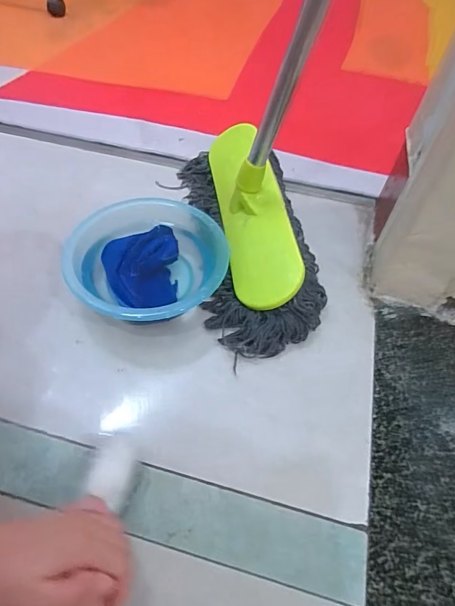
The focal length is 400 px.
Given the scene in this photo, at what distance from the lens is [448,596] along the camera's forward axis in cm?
35.8

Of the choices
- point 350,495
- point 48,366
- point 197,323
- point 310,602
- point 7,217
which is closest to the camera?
point 310,602

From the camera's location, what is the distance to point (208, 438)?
425 mm

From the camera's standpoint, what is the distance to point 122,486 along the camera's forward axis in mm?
361

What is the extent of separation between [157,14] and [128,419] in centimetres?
126.2

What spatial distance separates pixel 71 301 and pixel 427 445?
455 millimetres

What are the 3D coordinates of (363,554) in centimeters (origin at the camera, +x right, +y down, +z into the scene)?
(12.4, 23.1, 37.1)

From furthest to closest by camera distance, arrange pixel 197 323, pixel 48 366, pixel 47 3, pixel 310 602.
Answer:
pixel 47 3 → pixel 197 323 → pixel 48 366 → pixel 310 602

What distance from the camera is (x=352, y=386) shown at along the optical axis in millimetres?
470

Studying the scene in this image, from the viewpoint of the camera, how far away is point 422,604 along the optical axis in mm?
352

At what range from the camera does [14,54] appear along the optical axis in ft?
3.85

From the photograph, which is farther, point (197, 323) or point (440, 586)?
point (197, 323)

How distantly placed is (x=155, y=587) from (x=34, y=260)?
44.4 centimetres

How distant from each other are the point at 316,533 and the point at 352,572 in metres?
0.04

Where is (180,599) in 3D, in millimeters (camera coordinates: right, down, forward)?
(-40, 253, 342)

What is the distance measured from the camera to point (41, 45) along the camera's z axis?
1135mm

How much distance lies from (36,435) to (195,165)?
48.3 cm

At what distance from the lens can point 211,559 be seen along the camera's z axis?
36.1cm

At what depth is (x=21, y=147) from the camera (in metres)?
0.72

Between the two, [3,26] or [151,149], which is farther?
[3,26]

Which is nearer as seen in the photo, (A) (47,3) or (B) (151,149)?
(B) (151,149)

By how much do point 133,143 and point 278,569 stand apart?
0.68 meters

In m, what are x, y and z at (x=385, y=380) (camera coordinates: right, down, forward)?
(0.186, 0.092, 0.480)
